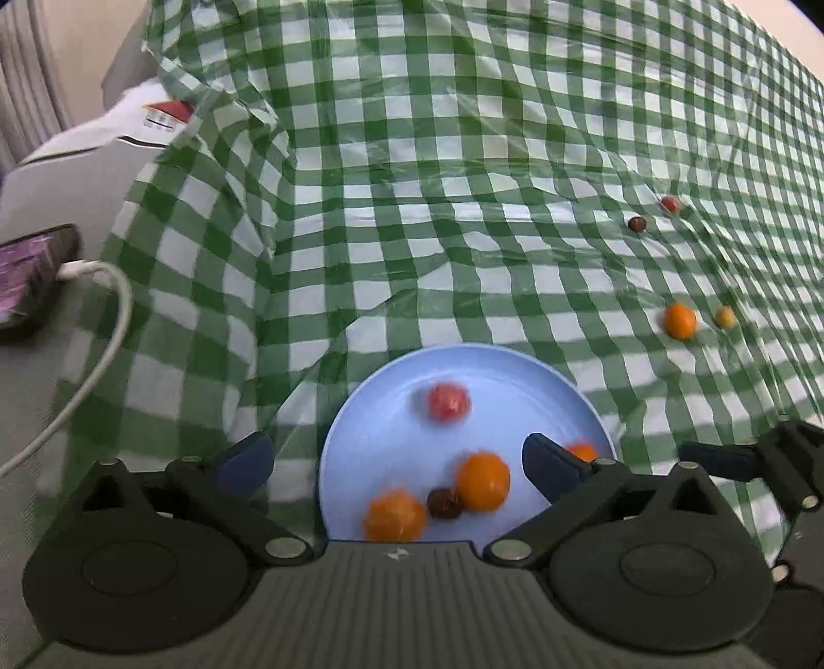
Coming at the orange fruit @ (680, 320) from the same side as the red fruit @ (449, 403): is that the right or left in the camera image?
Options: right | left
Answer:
left
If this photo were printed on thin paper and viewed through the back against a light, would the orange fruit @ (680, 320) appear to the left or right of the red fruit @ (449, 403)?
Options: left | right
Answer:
left
